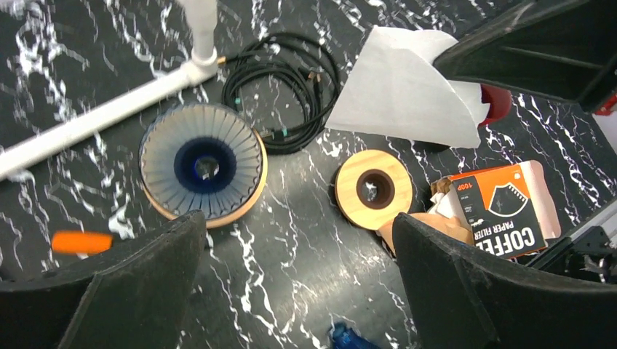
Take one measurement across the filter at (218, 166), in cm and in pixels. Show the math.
Real span ≈ 11.8 cm
Edge pixels: (140, 166), (266, 166)
Span in pixels = 266 − 140 = 126 px
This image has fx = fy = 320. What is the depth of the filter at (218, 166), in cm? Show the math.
Distance = focal length × real span ÷ span in pixels = 320 × 11.8 ÷ 126 = 30.0 cm
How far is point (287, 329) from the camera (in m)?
0.428
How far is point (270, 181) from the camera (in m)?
0.461
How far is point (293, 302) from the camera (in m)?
0.436
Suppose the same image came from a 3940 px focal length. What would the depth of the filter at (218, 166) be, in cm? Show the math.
Distance = focal length × real span ÷ span in pixels = 3940 × 11.8 ÷ 126 = 369.0 cm
